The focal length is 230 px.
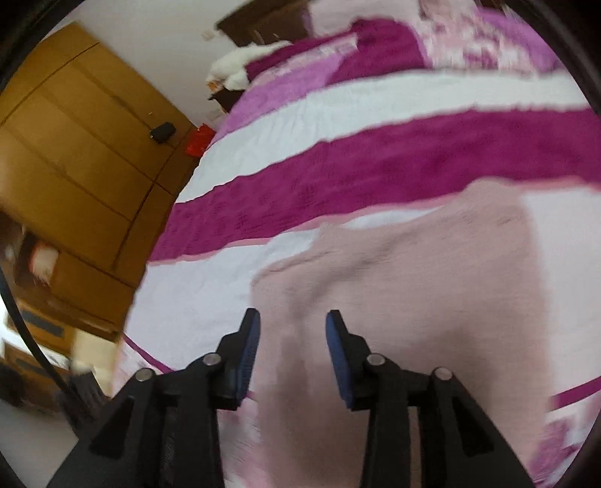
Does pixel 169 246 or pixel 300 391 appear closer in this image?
pixel 300 391

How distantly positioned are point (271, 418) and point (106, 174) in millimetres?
1852

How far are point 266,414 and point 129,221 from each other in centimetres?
174.9

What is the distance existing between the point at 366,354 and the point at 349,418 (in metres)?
0.12

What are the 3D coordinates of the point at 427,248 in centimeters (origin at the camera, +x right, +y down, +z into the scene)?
(12.2, -0.7, 17.8)

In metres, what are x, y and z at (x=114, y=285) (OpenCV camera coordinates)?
(-1.274, 0.211, 1.311)

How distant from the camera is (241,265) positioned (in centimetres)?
30.7

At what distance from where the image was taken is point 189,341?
0.995ft

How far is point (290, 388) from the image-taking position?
184mm

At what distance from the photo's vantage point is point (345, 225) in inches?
9.61

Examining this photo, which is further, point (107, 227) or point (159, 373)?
point (107, 227)

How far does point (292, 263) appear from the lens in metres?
0.26

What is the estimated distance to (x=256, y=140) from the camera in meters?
0.52

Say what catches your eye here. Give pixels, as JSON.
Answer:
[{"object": "wooden wardrobe", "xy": [75, 150]}]

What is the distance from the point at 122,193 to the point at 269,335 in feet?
5.78

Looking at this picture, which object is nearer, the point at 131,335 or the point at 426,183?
the point at 426,183

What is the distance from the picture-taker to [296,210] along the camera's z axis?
30.0 centimetres

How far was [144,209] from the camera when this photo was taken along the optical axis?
59.65 inches
